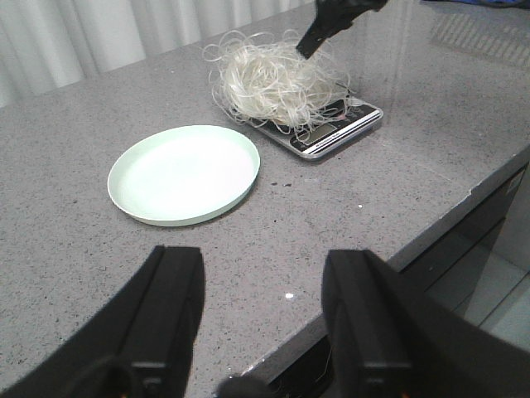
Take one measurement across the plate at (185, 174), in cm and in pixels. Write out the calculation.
True size ~ 17.7 cm
Edges: (110, 194), (258, 157)
Apparent size = sqrt((258 - 110)**2 + (194 - 157)**2) = 153 px
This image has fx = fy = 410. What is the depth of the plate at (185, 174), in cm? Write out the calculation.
Depth = focal length * true size / apparent size = 410 * 17.7 / 153 = 47.4 cm
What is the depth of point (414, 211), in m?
0.437
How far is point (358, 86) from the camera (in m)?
0.660
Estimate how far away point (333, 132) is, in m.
0.527
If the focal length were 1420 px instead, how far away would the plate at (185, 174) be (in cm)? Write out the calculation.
Depth = focal length * true size / apparent size = 1420 * 17.7 / 153 = 164.3 cm
